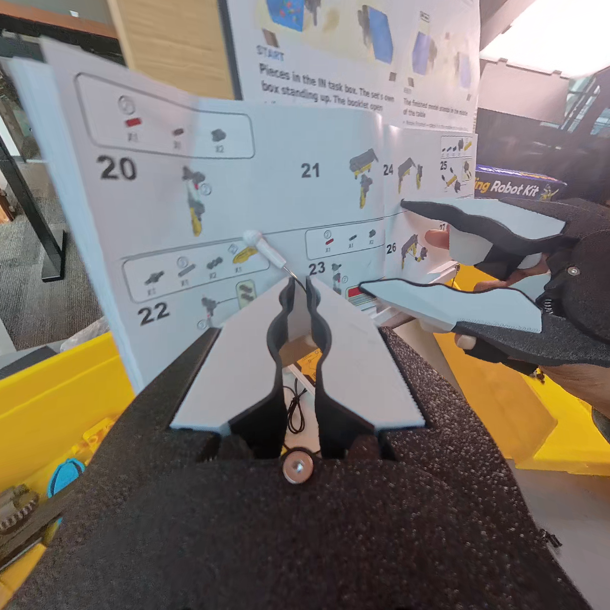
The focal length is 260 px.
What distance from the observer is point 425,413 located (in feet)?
0.22

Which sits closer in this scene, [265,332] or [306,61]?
[265,332]

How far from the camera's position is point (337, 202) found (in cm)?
16.1

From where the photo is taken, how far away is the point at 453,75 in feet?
0.77

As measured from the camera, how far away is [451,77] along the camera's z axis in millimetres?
232

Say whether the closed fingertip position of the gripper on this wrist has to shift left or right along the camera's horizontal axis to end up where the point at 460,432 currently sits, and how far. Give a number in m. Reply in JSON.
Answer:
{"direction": "right", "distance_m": 0.038}

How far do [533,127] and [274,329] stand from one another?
66.2 cm

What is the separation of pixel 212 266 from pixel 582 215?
0.23 meters

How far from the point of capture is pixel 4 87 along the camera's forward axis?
229.5 cm

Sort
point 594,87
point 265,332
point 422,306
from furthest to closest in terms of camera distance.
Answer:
point 594,87
point 422,306
point 265,332

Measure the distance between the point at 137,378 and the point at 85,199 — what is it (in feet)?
0.24

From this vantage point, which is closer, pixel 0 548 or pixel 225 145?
pixel 225 145

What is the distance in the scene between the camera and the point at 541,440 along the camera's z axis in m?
0.24

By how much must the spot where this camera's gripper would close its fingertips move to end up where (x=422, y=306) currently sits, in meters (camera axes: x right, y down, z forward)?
(0.074, 0.016, 0.008)

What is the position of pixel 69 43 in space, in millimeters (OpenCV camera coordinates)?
(-863, -958, 936)

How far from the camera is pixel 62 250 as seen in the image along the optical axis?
1516 millimetres

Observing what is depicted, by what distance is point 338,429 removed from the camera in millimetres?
72

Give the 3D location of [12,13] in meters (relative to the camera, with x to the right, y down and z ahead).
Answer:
(-0.882, -0.879, 0.771)

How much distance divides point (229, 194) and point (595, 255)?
0.20 metres

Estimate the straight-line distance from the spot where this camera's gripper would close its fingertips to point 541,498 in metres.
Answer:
0.36

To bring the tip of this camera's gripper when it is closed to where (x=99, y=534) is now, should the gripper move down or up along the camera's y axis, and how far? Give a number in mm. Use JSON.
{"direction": "down", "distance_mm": 54}

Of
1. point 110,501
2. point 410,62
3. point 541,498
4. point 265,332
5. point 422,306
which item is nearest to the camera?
point 110,501

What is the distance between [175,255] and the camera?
11.3 cm

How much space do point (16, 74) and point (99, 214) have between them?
4.0 cm

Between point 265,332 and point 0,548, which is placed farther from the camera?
point 0,548

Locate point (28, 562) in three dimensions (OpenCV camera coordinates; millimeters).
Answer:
(-199, 185, 184)

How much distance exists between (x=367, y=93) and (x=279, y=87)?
0.07m
